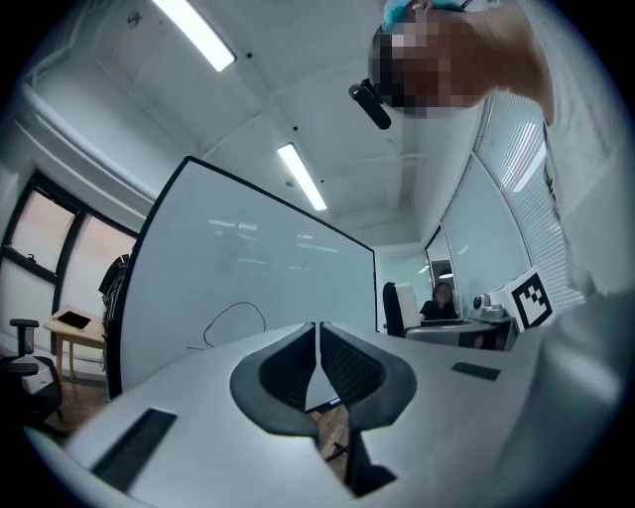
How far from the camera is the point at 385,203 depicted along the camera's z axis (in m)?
2.873

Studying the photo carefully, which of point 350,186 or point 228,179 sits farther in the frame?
point 350,186

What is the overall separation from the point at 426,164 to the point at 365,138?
0.955 m

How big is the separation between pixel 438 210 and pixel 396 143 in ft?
3.649

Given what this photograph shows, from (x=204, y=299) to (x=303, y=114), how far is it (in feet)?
7.005

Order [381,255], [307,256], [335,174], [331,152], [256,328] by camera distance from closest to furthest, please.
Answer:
1. [256,328]
2. [307,256]
3. [331,152]
4. [335,174]
5. [381,255]

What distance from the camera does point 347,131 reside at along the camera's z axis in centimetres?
163.7

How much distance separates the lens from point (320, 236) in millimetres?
733

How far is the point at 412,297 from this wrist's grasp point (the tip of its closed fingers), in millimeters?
118

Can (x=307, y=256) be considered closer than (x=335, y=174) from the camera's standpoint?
Yes

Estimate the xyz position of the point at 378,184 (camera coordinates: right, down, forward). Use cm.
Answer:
(109.4, -121.6, 241.4)

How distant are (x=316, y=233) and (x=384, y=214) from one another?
291.8 cm

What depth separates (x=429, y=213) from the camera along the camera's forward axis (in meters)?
2.041

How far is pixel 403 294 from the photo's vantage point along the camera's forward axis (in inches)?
6.47

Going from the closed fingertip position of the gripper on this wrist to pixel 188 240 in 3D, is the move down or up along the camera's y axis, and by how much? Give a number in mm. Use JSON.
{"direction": "up", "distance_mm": 88}

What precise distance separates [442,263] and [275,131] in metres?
3.124

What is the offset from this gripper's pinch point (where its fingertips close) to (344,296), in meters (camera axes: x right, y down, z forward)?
(0.137, 0.173, 0.640)

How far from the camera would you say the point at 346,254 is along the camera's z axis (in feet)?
2.759

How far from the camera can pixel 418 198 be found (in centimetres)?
235.0

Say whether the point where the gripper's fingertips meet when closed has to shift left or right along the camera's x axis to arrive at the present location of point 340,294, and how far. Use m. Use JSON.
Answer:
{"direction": "right", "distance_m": 0.113}

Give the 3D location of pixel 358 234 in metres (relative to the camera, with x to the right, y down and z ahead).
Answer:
(0.976, -0.416, 3.403)

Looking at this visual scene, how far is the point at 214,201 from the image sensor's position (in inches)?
16.91

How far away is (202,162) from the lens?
1.355 feet

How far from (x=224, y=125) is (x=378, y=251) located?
10.939 feet

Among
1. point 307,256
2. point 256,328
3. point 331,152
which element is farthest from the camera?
point 331,152

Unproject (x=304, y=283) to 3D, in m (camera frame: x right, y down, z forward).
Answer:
(-0.051, 0.125, 0.599)

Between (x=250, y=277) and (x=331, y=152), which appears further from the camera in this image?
(x=331, y=152)
